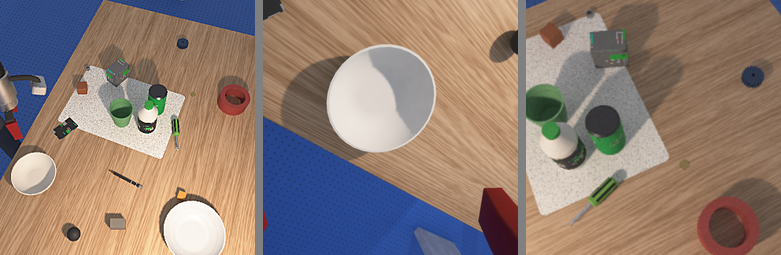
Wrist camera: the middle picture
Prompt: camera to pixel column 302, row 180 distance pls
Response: That's 1233 mm.

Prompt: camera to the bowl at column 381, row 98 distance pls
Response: That's 373 mm.

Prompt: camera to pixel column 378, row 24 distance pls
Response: That's 332 mm.

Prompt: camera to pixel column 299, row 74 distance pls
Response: That's 329 mm.

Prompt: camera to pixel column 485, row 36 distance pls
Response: That's 386 mm.

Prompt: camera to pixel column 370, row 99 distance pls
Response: That's 368 mm.

